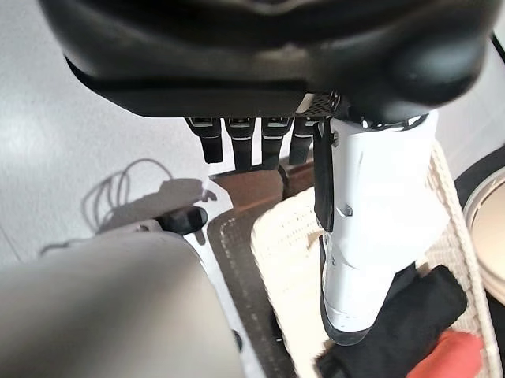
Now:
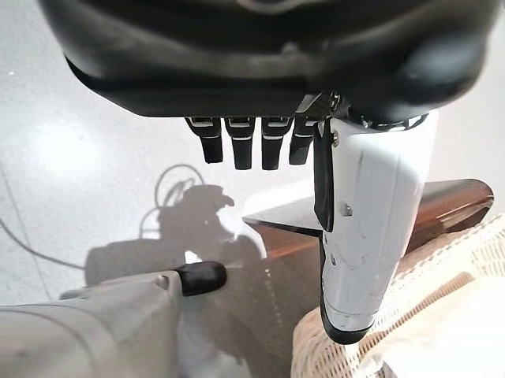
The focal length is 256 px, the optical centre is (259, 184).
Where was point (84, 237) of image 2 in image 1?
[48, 201]
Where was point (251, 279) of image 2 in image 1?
[220, 231]
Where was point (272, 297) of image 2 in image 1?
[241, 245]
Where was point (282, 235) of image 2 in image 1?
[247, 189]
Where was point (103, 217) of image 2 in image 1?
[67, 180]
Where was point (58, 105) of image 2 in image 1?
out of view
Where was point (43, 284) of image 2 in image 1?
[12, 249]
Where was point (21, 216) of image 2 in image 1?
out of view
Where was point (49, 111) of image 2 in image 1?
out of view
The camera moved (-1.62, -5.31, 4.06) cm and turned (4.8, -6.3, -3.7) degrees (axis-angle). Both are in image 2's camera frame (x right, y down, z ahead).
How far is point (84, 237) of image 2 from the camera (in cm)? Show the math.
Same point in image 1: (48, 201)
Lens distortion: small
Corrected for the turn = (48, 201) rotated by (-4.8, 6.3, 3.7) degrees = (89, 209)
Disparity in y = 209 - 237 = -28 px
Pixels from centre = 209 - 184 = 25 px
Depth = (focal length × move down - pixels from centre × move ahead) / disparity = (256 × (-5.31) - 25 × 4.06) / (-28) = (-1359.36 - 101.5) / (-28) = -1460.86 / (-28) = 52.2 cm
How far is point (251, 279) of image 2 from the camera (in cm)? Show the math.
Same point in image 1: (220, 231)
Lens distortion: small
Corrected for the turn = (220, 231) rotated by (-4.8, 6.3, 3.7) degrees = (244, 251)
Disparity in y = 251 - 279 = -28 px
Pixels from centre = 251 - 184 = 67 px
Depth = (focal length × move down - pixels from centre × move ahead) / disparity = (256 × (-5.31) - 67 × 4.06) / (-28) = (-1359.36 - 272.02) / (-28) = -1631.38 / (-28) = 58.3 cm
